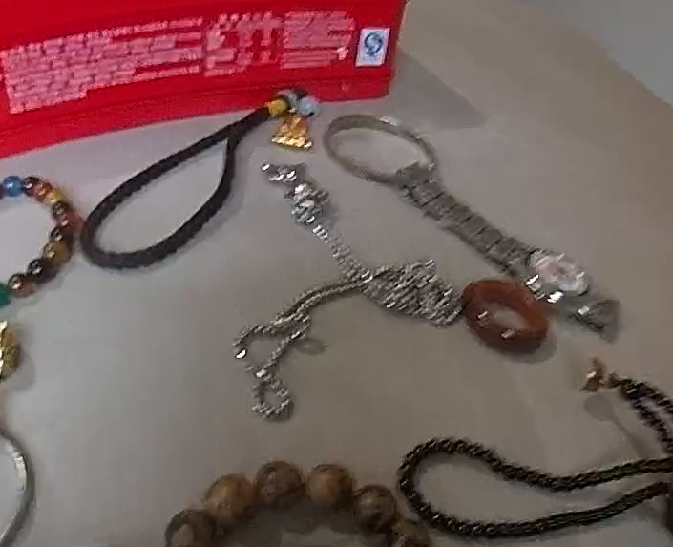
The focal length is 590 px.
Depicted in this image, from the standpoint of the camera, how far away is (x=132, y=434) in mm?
130

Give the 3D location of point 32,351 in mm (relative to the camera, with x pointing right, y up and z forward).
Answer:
(-81, -19, 142)

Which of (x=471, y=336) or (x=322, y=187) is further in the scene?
(x=322, y=187)

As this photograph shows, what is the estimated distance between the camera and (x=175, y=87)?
0.23 meters

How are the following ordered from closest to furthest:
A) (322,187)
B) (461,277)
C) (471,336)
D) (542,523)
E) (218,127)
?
(542,523), (471,336), (461,277), (322,187), (218,127)

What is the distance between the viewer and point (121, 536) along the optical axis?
110 millimetres

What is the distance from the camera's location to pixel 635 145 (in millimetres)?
347

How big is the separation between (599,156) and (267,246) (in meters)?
0.22

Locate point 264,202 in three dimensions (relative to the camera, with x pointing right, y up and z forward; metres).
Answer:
(-0.024, 0.025, 0.207)

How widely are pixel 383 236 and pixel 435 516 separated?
0.341ft

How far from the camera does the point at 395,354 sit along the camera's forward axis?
16.5cm

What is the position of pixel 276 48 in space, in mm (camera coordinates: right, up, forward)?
(-21, 101, 247)

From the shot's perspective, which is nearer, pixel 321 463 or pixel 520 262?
pixel 321 463

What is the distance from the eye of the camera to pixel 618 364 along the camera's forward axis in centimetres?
18.6

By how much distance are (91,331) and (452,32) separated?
0.37 metres

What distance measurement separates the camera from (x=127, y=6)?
200mm

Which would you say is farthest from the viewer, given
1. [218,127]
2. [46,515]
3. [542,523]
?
[218,127]

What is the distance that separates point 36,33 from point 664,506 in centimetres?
26.1

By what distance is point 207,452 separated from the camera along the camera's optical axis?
0.13 m

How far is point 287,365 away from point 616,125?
32.1 cm

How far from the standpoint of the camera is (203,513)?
0.11 m

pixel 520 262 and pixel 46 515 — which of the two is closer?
pixel 46 515

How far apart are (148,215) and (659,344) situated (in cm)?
19.2
